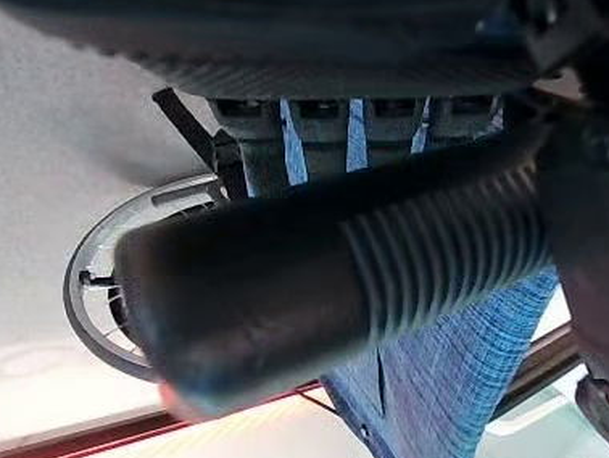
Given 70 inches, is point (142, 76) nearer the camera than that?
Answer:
yes
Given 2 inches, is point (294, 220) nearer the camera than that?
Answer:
no
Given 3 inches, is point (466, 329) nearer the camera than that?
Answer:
no
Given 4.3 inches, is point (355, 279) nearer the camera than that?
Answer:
yes
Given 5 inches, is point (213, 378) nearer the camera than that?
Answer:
yes
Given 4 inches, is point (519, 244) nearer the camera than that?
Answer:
yes
